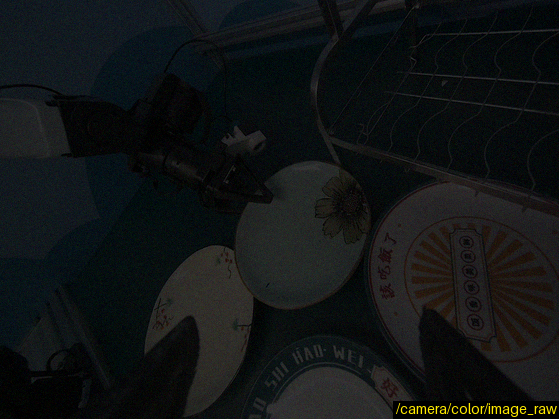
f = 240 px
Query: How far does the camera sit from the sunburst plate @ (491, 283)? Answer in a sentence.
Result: Seen from the camera, the sunburst plate @ (491, 283) lies at a depth of 20.8 cm.
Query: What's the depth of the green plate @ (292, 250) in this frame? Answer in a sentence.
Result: The green plate @ (292, 250) sits 33.4 cm from the camera.
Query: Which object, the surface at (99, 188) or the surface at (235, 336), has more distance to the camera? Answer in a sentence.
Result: Of the surface at (99, 188) and the surface at (235, 336), the more distant from the viewpoint is the surface at (99, 188).
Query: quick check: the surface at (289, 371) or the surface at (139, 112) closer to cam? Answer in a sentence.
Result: In this photo, of the surface at (289, 371) and the surface at (139, 112), the one closer to the camera is the surface at (289, 371).
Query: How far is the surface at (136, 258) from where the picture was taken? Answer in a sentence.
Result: Measured from the camera, the surface at (136, 258) is 53.5 cm away.
